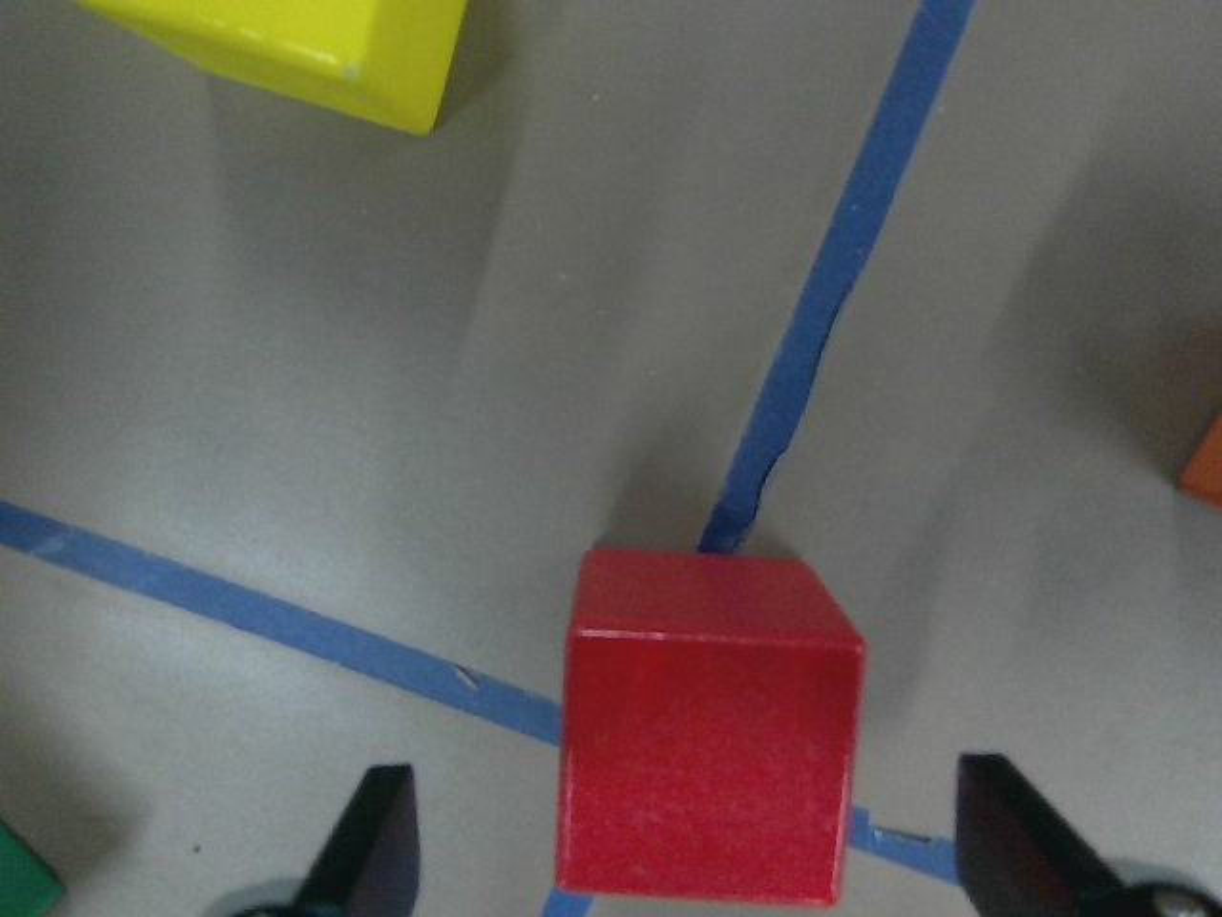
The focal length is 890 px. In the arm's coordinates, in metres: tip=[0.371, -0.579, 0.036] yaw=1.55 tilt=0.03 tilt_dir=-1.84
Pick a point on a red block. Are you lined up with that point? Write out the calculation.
Red block: at (715, 673)
Where the gripper would land: (680, 778)
Offset right in the image ≈ 0.007 m
Offset up in the image ≈ 0.023 m
Image right, in the arm's axes = (cos(yaw), sin(yaw)) = (cos(1.55), sin(1.55)) = (0.021, 1.000)
Image up, in the arm's axes = (-sin(yaw), cos(yaw)) = (-1.000, 0.021)
Move = offset right × image right + offset up × image up = 0.007 × (0.021, 1.000) + 0.023 × (-1.000, 0.021) = (-0.023, 0.007) m
Target = tip + move = (0.371, -0.579) + (-0.023, 0.007) = (0.348, -0.572) m
Distance to move = √((-0.023)² + 0.007²) = 0.024 m
Lined up (within 0.02 m)? 0.024 ≥ 0.02, so no
